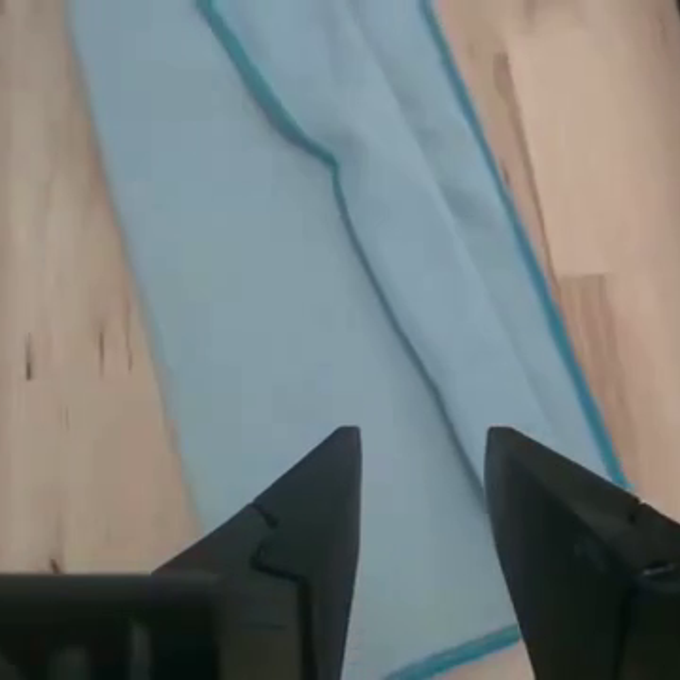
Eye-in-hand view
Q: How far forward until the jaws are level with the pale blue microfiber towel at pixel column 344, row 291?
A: 0.144 meters.
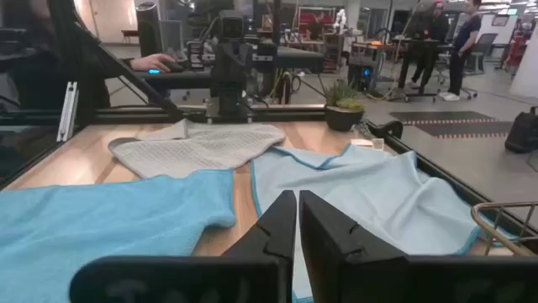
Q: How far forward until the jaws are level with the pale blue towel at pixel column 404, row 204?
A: 0.265 meters.
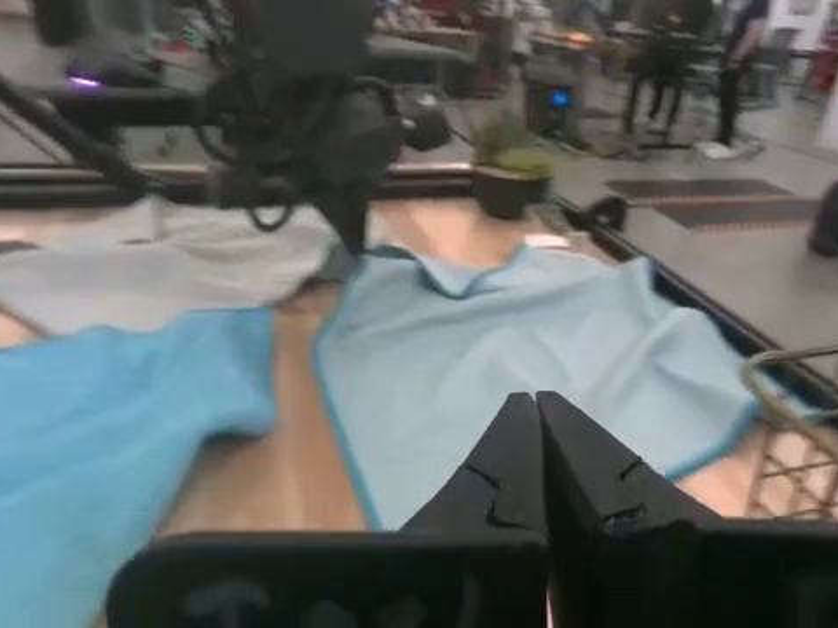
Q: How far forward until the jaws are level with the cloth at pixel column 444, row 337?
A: 0.317 meters.
